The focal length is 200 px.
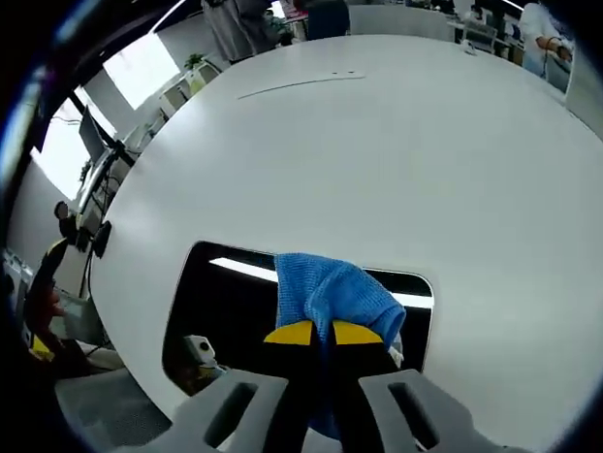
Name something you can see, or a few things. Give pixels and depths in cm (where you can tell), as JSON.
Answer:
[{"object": "mirror", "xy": [228, 300]}, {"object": "blue cloth", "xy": [329, 291], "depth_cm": 11.1}]

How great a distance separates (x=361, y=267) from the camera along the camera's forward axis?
141mm

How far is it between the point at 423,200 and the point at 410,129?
0.342 ft

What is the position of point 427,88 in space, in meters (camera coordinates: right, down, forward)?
(0.202, -0.230, 0.231)

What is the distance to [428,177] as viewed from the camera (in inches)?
6.28

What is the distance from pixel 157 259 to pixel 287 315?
21.6 centimetres

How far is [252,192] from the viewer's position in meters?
0.215

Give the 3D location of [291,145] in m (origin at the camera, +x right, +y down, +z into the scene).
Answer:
(-0.013, -0.098, 0.234)

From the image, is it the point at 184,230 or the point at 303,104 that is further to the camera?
the point at 303,104

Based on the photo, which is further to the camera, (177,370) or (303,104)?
(303,104)

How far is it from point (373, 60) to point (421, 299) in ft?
1.612

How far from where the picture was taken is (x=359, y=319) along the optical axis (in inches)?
4.13

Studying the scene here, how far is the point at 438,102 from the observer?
0.208m

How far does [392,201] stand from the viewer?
15.9 cm

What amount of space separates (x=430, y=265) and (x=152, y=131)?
4954mm

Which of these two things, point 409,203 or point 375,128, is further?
point 375,128

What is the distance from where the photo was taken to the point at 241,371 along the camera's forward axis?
0.198 feet

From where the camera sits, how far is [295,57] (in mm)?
479
